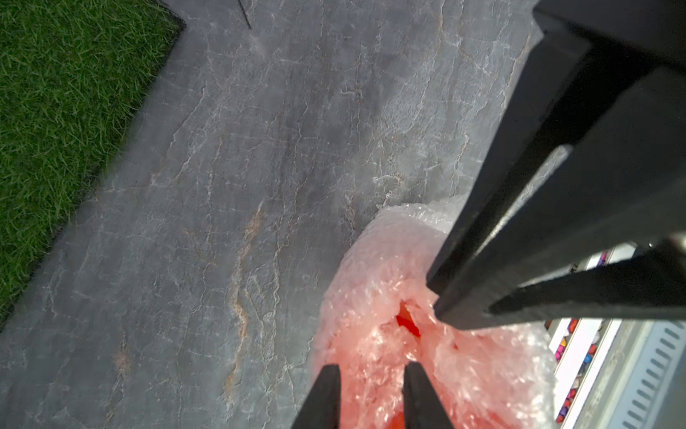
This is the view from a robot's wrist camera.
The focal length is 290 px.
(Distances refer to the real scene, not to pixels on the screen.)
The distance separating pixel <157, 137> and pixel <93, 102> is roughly 5.9 cm.
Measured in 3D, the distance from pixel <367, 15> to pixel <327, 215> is 19.6 cm.
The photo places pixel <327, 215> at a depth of 28.4 cm.
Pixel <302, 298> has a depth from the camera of 27.9 cm.
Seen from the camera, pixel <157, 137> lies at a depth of 29.3 cm.
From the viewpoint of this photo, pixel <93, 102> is 28.5 cm away.
